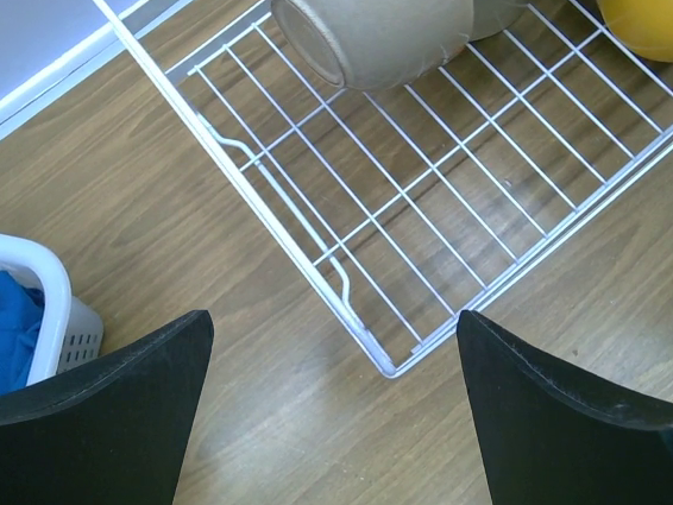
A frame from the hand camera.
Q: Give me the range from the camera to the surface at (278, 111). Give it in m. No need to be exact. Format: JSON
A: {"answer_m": 0.38}
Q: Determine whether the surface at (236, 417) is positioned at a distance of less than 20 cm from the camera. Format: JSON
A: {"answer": false}
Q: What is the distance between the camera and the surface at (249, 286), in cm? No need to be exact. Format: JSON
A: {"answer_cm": 35}
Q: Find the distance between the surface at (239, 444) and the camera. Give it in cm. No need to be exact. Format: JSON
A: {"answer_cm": 33}
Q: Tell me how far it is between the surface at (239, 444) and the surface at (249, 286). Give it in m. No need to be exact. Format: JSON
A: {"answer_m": 0.11}
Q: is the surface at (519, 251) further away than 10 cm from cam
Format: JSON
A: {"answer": true}
